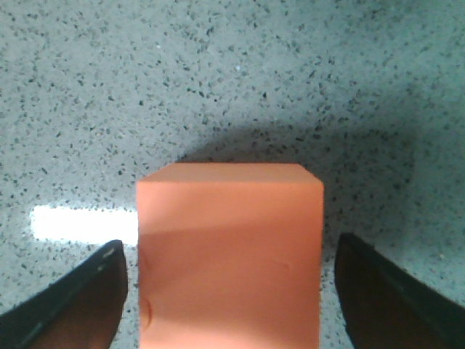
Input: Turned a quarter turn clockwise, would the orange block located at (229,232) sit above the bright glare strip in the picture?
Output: No.
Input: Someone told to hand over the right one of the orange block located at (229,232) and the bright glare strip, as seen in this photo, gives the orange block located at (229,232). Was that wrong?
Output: No.
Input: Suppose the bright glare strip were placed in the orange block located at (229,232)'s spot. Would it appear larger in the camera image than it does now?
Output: Yes.
